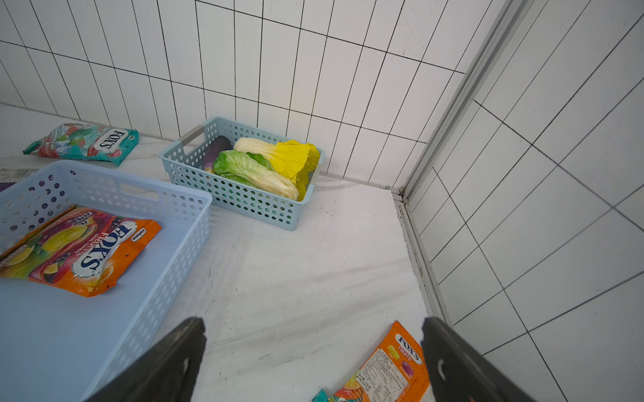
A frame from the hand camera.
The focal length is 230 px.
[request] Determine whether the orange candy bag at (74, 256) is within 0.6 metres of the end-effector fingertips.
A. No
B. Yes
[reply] B
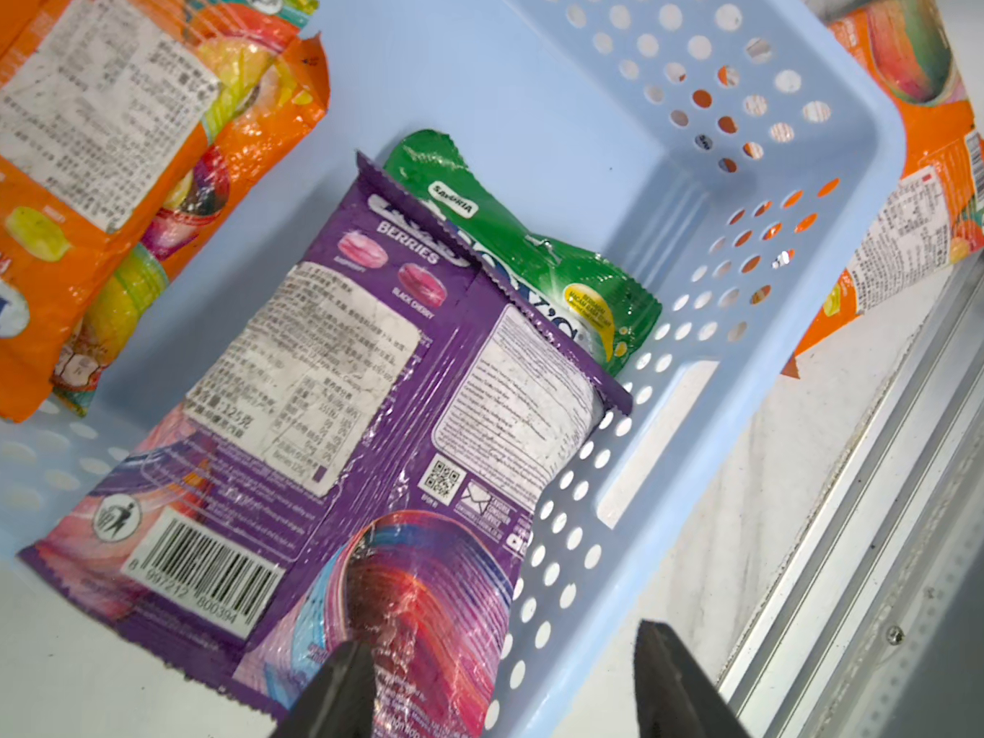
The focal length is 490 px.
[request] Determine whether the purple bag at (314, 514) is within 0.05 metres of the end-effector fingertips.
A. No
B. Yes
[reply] A
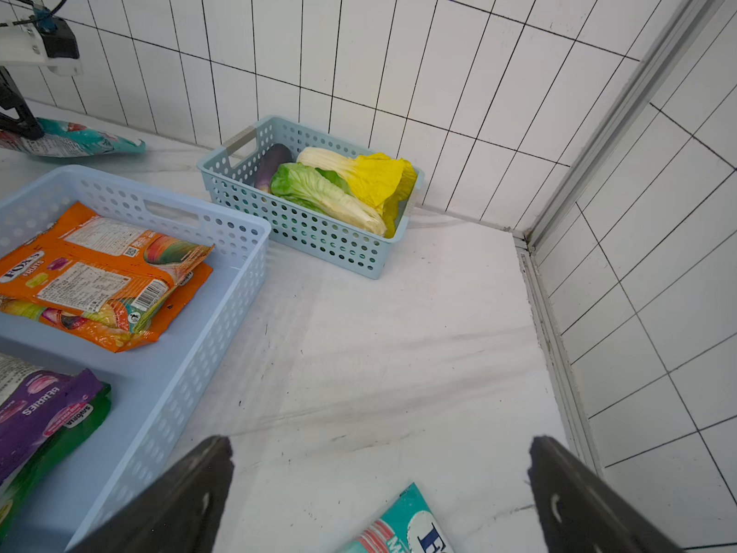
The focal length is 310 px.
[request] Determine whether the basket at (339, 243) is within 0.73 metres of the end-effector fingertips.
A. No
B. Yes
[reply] B
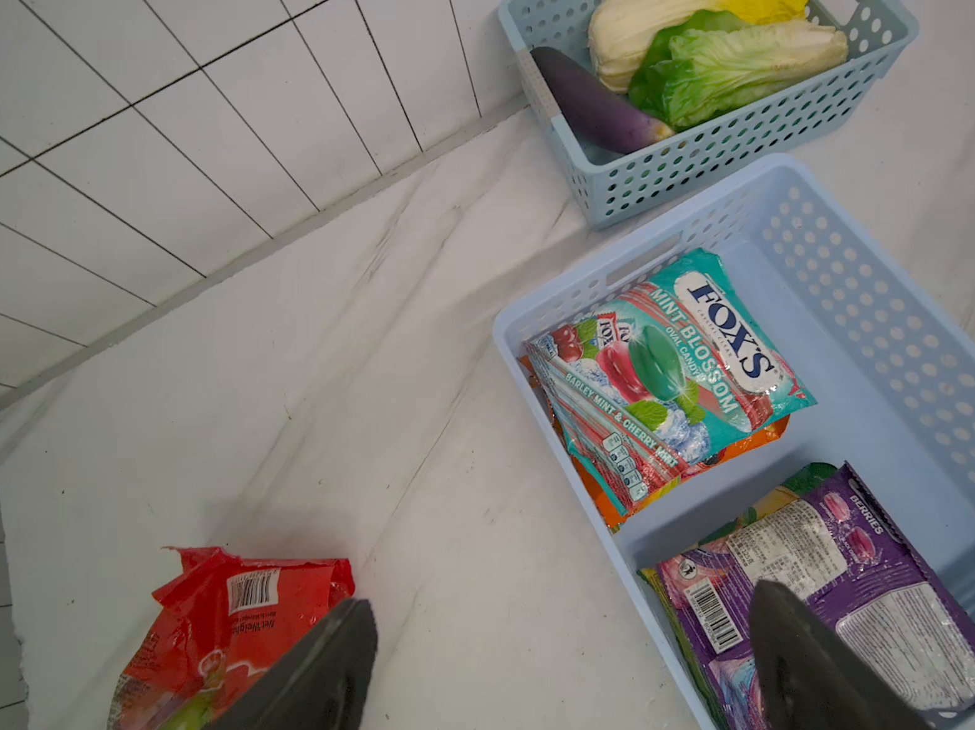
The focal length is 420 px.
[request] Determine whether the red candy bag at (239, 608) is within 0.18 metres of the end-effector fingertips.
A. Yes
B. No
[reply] B
